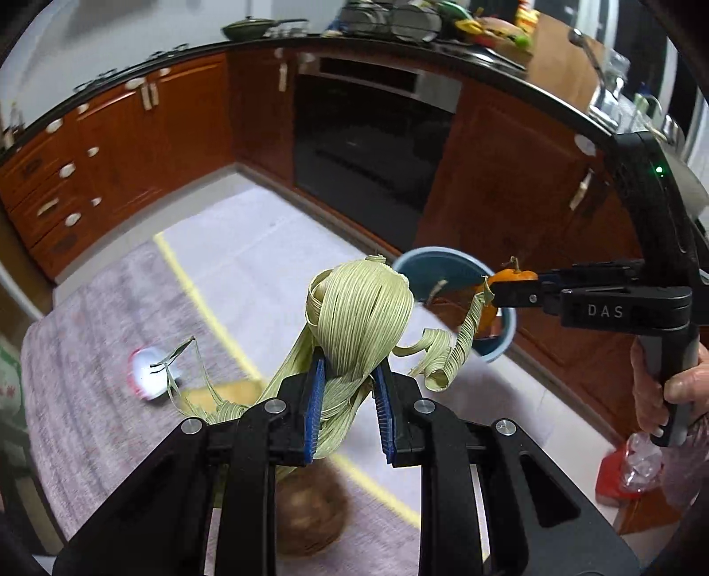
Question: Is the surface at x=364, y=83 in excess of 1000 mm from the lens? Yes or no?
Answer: no

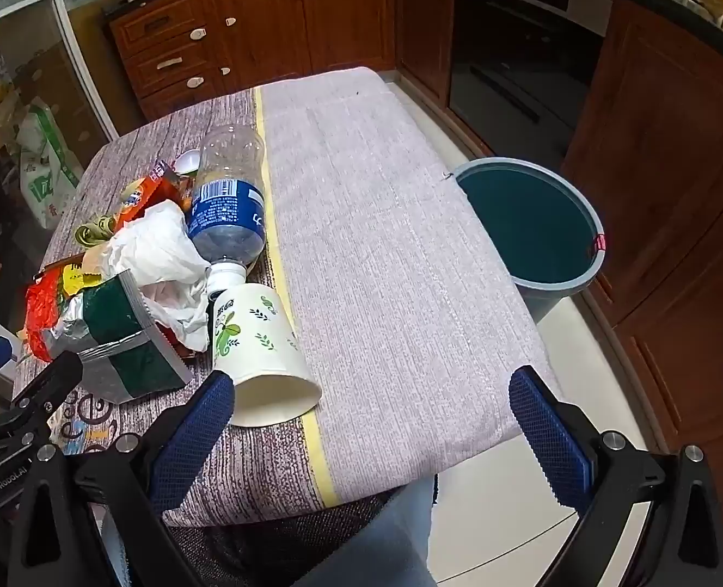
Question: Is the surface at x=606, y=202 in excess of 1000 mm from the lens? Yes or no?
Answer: no

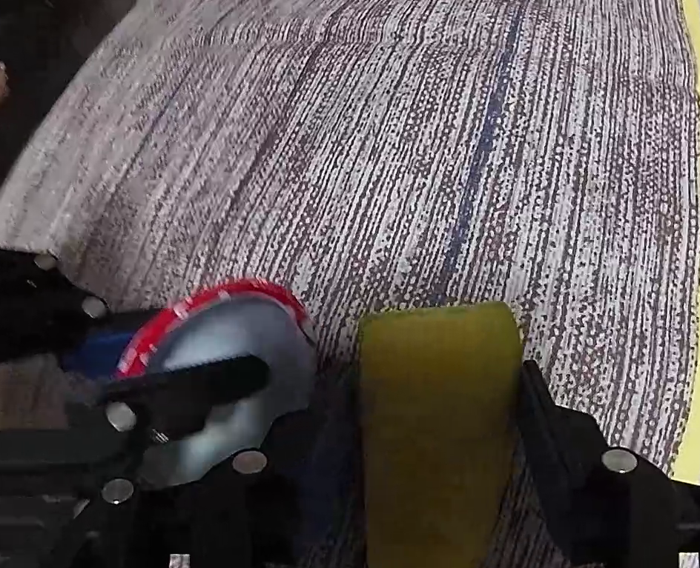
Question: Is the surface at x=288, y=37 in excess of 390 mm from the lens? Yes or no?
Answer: no

